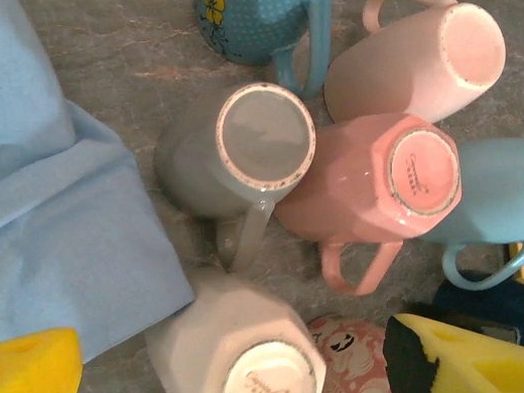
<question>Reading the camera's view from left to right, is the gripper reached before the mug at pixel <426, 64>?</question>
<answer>yes</answer>
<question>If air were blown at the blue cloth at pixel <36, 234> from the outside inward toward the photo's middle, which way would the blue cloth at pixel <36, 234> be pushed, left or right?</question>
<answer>right</answer>
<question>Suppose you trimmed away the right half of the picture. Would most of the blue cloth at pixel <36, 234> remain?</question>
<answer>yes</answer>
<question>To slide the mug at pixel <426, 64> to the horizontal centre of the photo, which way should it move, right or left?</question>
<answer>left</answer>
